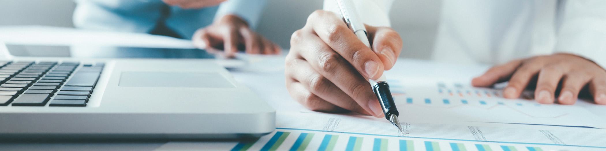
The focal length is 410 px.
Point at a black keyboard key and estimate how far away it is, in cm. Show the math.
Location: (31, 99)
Opposite edges: (13, 101), (48, 98)
Span in pixels = √((48 - 13)² + (101 - 98)²) = 35 px
Physical span ≈ 1.9 cm
Depth = focal length · physical span / span in pixels = 410 · 1.9 / 35 = 22.3 cm
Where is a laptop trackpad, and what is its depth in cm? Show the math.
Location: (174, 80)
Opposite edges: (120, 79), (234, 86)
Span in pixels = √((234 - 120)² + (86 - 79)²) = 114 px
Physical span ≈ 8.5 cm
Depth = focal length · physical span / span in pixels = 410 · 8.5 / 114 = 30.6 cm
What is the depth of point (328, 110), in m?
0.324
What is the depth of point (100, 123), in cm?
21.1
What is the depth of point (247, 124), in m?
0.223
